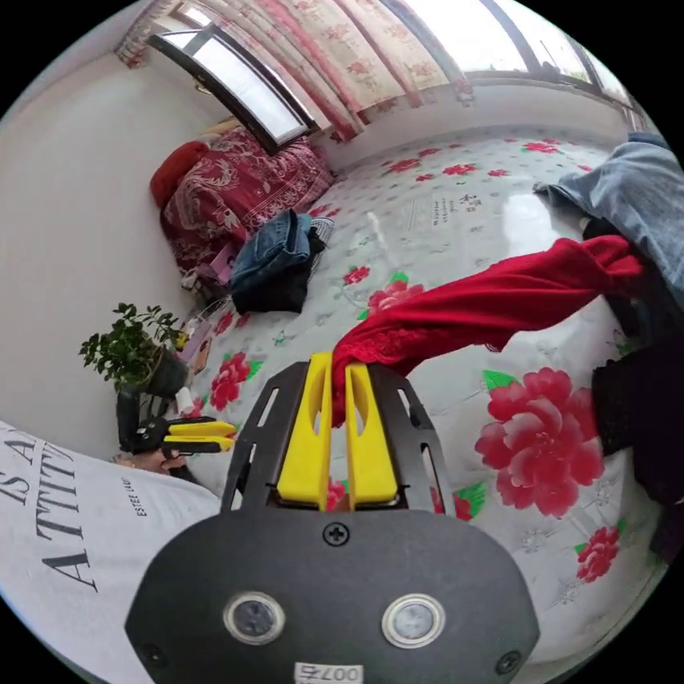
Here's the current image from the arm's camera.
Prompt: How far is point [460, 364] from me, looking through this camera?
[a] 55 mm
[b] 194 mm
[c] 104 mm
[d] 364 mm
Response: d

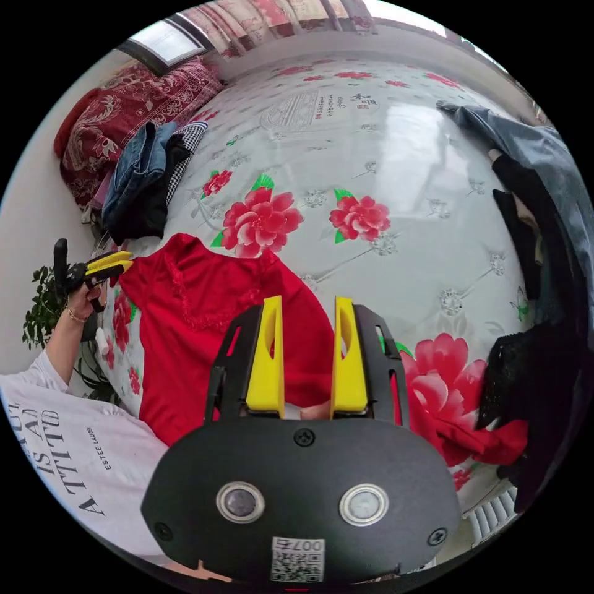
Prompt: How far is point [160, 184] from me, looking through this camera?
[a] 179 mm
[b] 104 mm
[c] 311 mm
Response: c

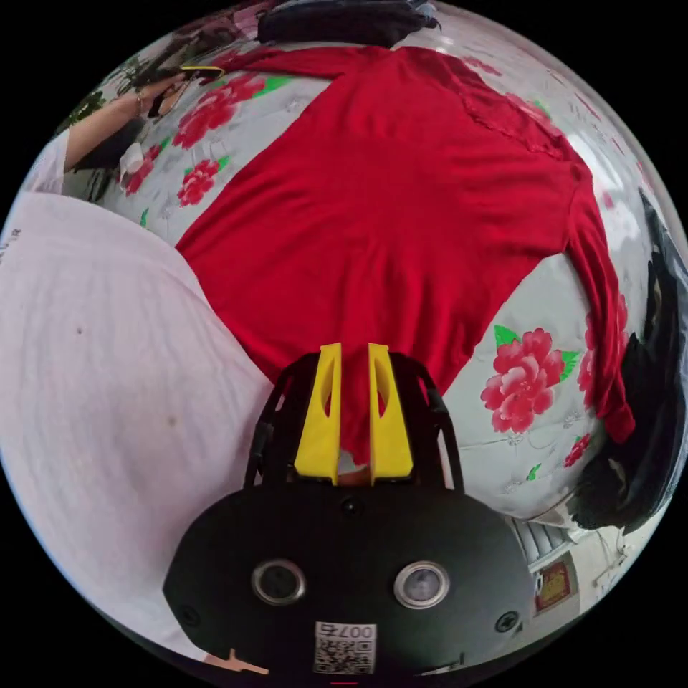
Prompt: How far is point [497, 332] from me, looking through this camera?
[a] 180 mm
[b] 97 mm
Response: a

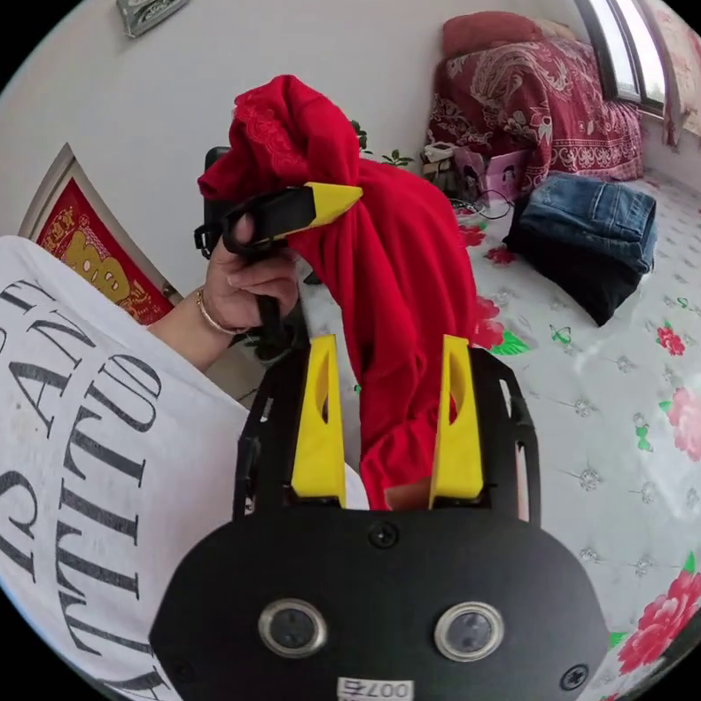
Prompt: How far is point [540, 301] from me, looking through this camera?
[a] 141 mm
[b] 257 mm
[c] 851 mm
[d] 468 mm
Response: d

